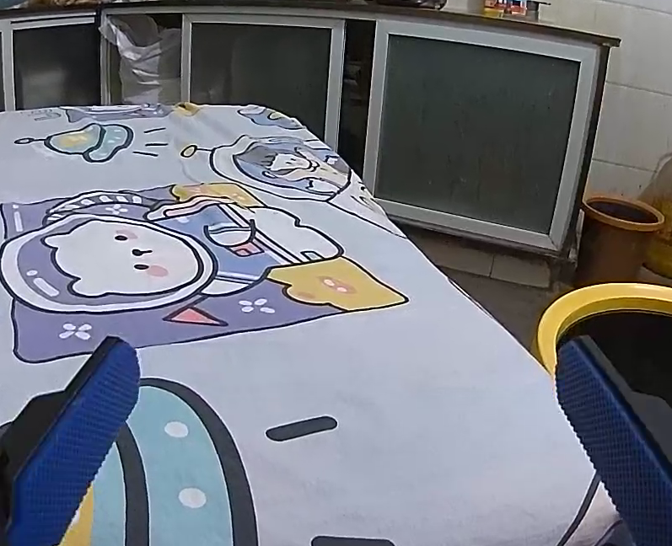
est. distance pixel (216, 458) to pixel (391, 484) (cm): 7
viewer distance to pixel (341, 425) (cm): 23
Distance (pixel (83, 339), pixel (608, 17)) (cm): 189
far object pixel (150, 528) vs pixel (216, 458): pixel (216, 458)
